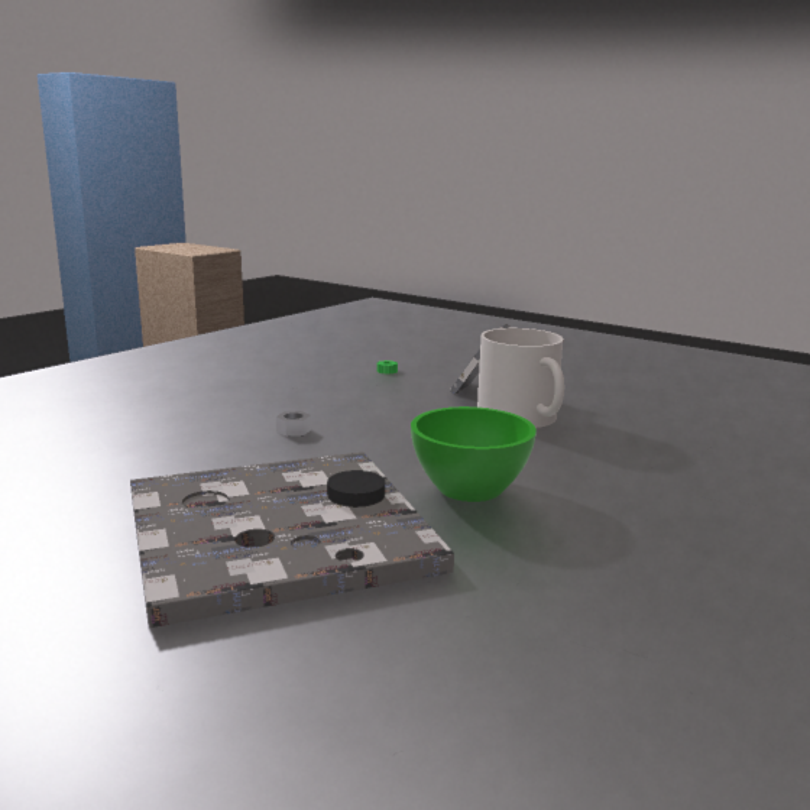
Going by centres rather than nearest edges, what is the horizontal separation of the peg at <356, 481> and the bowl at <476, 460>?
0.112 metres

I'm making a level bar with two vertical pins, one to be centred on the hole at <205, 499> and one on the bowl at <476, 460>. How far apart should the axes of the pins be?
0.230 metres

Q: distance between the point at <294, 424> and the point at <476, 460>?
0.251 metres

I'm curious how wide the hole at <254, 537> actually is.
0.029 metres

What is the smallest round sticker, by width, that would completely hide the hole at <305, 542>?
0.022 metres

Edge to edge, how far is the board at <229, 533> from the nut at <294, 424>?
0.100 metres

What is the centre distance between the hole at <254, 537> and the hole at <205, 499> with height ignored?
0.081 metres

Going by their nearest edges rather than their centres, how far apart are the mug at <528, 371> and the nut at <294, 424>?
0.192 metres

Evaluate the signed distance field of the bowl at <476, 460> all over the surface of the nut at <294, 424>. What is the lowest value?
0.157 metres

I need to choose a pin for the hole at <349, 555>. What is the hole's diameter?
0.021 metres

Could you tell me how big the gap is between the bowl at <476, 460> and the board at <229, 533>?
0.031 metres

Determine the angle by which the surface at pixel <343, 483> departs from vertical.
89 deg

